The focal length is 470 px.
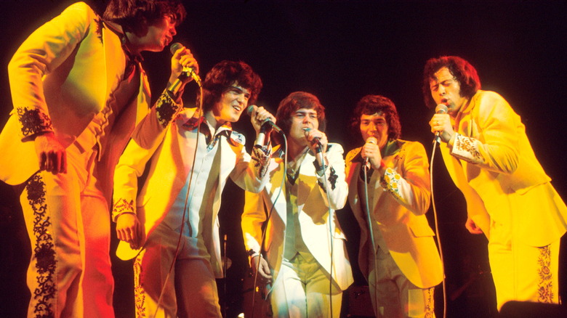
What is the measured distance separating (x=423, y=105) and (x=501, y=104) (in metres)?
0.91

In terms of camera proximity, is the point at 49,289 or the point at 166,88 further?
the point at 166,88

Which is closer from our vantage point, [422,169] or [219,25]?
[422,169]

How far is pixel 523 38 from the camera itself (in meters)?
3.90

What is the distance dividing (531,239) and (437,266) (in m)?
0.56

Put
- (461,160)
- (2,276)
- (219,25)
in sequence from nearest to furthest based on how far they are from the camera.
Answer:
(2,276) < (461,160) < (219,25)

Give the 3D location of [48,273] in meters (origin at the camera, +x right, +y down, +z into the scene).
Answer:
(-0.97, 0.47, 1.95)

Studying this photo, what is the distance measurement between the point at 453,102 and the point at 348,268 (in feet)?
4.45

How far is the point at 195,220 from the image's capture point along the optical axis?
271cm

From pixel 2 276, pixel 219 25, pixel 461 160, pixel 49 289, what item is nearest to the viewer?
pixel 49 289

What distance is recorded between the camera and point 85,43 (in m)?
2.36

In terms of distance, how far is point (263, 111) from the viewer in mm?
2998

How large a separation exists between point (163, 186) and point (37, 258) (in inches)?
33.1

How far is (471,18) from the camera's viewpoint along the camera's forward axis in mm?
3969

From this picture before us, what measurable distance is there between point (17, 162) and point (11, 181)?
3.4 inches

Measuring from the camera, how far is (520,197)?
288 cm

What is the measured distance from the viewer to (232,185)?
3.72m

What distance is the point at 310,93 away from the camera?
3848 mm

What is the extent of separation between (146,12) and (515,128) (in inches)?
92.5

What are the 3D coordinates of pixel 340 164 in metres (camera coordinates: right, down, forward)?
(0.38, 0.04, 3.11)

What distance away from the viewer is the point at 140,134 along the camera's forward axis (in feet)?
9.12

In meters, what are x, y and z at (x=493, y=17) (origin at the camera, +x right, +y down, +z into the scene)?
(1.75, -1.19, 3.95)

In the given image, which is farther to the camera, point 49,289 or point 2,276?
point 2,276
